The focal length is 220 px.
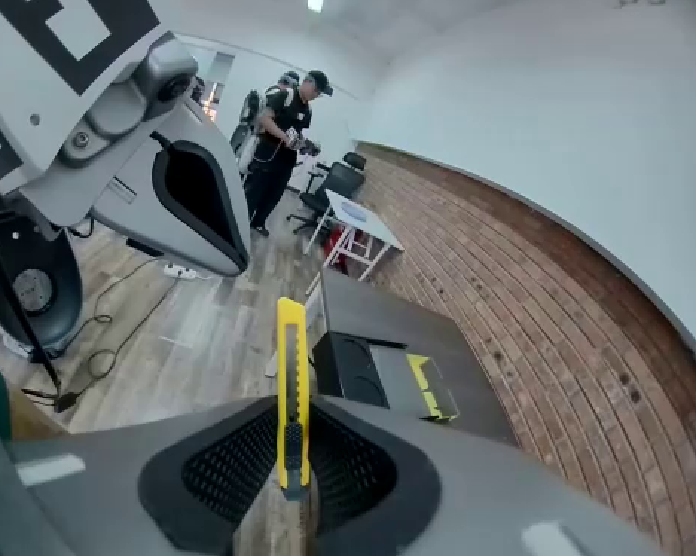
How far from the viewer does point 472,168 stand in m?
1.267

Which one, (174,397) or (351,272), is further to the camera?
(351,272)

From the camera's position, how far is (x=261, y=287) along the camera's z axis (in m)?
1.601

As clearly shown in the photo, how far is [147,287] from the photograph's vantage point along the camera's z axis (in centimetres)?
100.7

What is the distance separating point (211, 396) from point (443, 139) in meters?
2.211

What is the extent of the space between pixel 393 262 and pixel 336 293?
1.133 metres

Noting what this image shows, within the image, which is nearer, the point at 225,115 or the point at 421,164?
the point at 421,164

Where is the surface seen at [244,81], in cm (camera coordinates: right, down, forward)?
(-144.8, -315.4, 267.4)

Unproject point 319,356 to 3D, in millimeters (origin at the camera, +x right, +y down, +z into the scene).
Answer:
(-58, 164, 456)

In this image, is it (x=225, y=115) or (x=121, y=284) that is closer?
(x=121, y=284)

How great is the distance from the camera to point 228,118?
9.611 ft

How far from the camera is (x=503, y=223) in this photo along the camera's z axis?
3.533 feet

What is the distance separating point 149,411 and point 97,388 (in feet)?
0.833

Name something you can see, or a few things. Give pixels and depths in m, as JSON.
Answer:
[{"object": "yellow utility knife", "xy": [293, 388], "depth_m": 0.111}, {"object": "box", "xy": [385, 370], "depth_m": 0.484}]

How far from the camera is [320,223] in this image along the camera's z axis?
2.205 meters

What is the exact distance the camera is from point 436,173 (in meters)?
1.651

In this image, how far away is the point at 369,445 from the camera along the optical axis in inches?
2.47

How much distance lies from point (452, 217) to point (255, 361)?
146.8 centimetres
